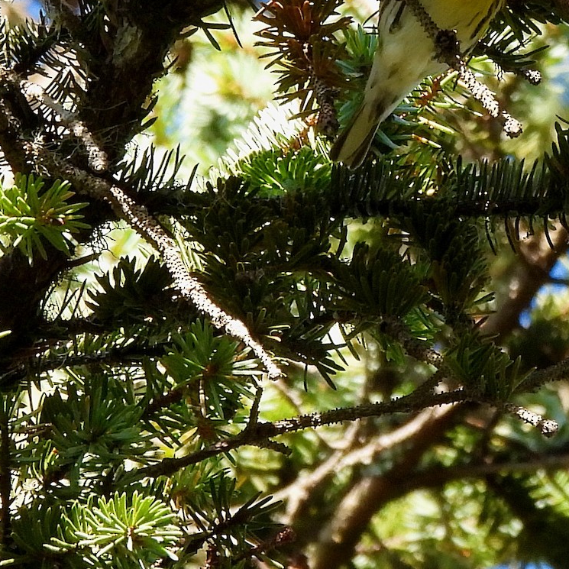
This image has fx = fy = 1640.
The thin twig at (x=163, y=250): how wide? -> ~0.007 metres
Identify whichever of the evergreen branch at (x=308, y=421) and the yellow warbler bird lies farther from the camera. -> the yellow warbler bird
Could you estimate how far the thin twig at (x=163, y=250) is from the camera? -> ~0.578 metres
